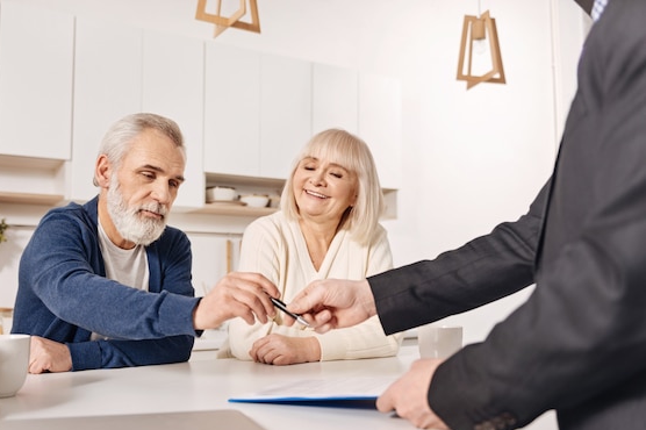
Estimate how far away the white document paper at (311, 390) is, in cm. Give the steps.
Edges: (228, 398), (378, 397)
Actual size ≈ 21.7 cm
Apparent size = √((378 − 228)² + (398 − 397)²) = 150 px
Focal length ≈ 610 px
Depth = focal length × actual size ÷ apparent size = 610 × 21.7 ÷ 150 = 88.2 cm
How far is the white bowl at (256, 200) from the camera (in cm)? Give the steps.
Edges: (239, 200), (269, 202)
Actual size ≈ 17.0 cm
Apparent size = √((269 − 239)² + (202 − 200)²) = 30 px
Depth = focal length × actual size ÷ apparent size = 610 × 17.0 ÷ 30 = 345.7 cm
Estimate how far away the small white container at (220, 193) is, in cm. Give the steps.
Edges: (205, 195), (238, 194)
Actual size ≈ 17.7 cm
Apparent size = √((238 − 205)² + (195 − 194)²) = 33 px
Depth = focal length × actual size ÷ apparent size = 610 × 17.7 ÷ 33 = 327.2 cm
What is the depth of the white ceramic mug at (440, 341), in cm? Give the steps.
Edges: (417, 343), (462, 343)
Actual size ≈ 10.2 cm
Apparent size = 462 − 417 = 45 px
Depth = focal length × actual size ÷ apparent size = 610 × 10.2 ÷ 45 = 138.3 cm
